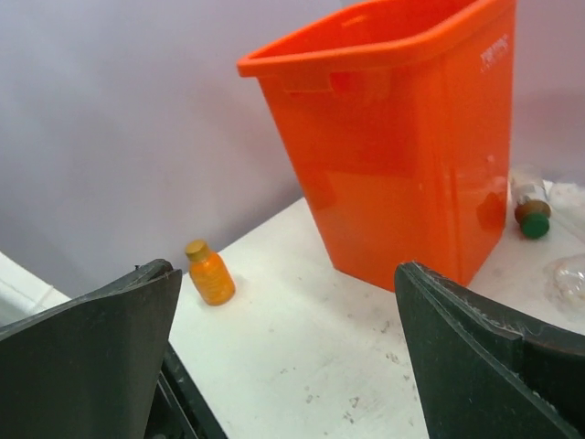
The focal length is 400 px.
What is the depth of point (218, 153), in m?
0.844
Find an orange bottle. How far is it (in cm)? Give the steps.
Pixel: (211, 278)
Edges: (192, 242), (224, 302)
Apparent size = √((224 − 192)² + (302 − 242)²) = 68 px
Real size ≈ 12.6 cm
Depth = focal length × real size / apparent size = 400 × 12.6 / 68 = 74.1 cm
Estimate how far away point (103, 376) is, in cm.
9.1
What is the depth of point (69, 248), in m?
0.728
